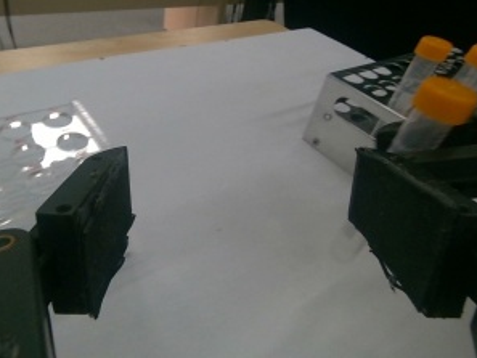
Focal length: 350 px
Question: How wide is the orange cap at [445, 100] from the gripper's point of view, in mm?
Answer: 21 millimetres.

